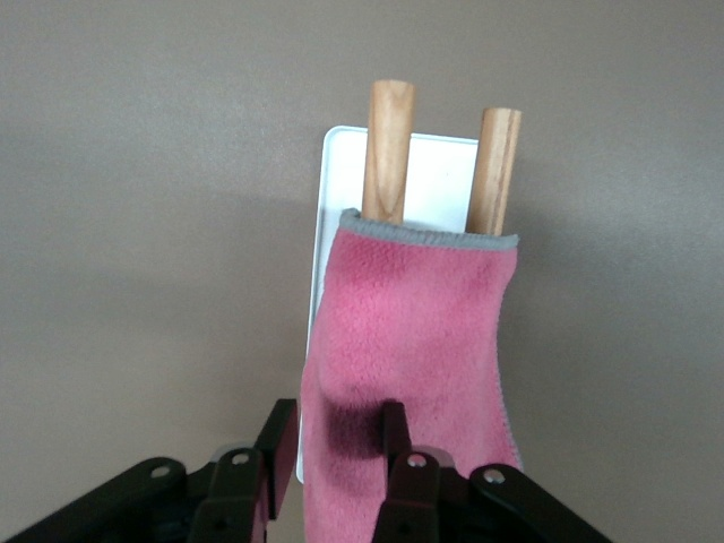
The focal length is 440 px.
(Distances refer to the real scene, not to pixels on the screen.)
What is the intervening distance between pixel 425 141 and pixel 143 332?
0.223 metres

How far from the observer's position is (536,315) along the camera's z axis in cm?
28.9

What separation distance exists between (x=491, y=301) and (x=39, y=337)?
0.985 feet

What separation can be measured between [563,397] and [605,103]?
0.631 feet

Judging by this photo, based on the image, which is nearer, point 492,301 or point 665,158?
point 492,301

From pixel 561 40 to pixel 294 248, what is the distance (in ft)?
0.668

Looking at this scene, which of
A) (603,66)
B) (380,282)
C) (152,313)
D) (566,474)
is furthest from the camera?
(566,474)

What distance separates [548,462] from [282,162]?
275 millimetres

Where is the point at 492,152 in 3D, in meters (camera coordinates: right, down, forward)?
(0.049, -0.048, 0.168)

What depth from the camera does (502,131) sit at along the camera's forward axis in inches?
6.51

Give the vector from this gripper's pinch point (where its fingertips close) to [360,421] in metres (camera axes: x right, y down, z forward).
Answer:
(0.008, -0.010, -0.006)

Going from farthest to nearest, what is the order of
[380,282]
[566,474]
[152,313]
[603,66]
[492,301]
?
[566,474] > [152,313] > [603,66] > [492,301] > [380,282]

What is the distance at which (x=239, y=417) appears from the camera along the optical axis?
12.03 inches

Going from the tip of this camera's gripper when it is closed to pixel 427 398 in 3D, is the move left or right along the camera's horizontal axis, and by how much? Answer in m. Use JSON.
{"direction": "right", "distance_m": 0.034}

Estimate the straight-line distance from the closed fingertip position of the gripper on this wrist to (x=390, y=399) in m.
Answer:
0.027

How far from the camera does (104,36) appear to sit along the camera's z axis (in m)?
0.259

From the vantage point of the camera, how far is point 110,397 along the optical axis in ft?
0.996

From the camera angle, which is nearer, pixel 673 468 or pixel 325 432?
pixel 325 432

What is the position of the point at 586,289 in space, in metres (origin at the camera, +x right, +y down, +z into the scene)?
(0.145, 0.008, 0.286)

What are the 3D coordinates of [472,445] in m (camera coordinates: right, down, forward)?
(0.045, 0.072, 0.186)

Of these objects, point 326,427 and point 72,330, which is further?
point 72,330

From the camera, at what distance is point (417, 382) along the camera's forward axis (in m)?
0.162

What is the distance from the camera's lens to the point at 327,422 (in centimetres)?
16.1

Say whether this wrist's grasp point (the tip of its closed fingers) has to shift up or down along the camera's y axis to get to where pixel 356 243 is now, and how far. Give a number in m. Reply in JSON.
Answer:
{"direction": "up", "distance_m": 0.073}

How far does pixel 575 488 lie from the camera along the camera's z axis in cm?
31.4

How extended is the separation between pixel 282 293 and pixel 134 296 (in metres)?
0.099

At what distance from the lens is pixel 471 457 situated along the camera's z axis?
0.612ft
